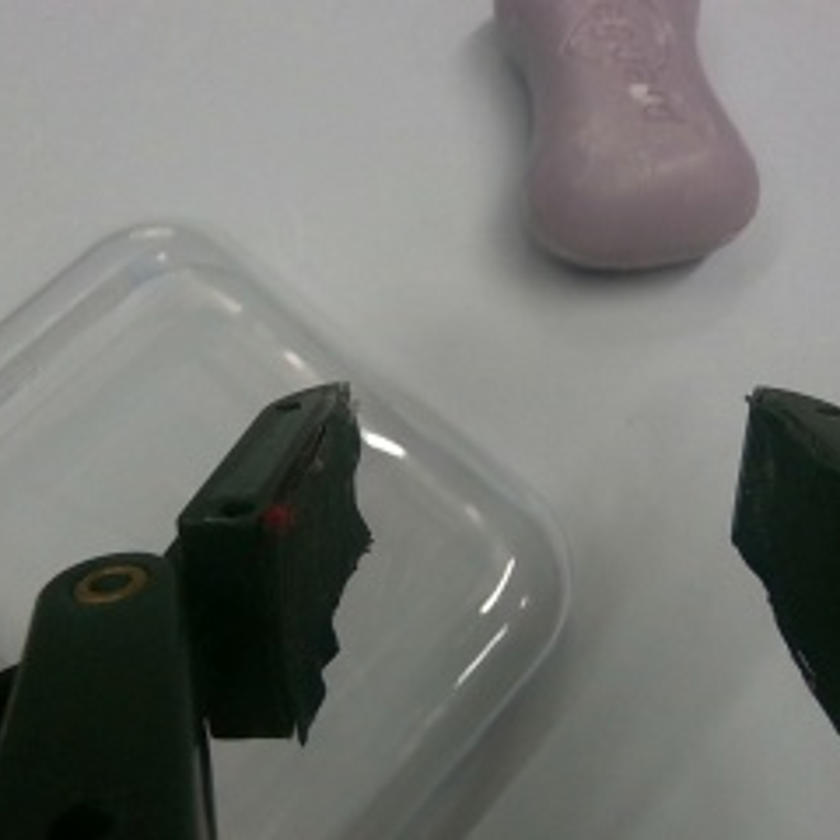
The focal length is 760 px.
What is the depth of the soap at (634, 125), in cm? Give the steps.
Real size ≈ 4.2 cm
Edges: (530, 142), (723, 111)
Size in pixels = √((723 - 530)² + (142 - 111)²) = 195 px
Distance from the camera = focal length · real size / size in pixels = 760 · 4.2 / 195 = 16.4 cm
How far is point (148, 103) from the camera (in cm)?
20.7
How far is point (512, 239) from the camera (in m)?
0.184
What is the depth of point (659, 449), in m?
0.163
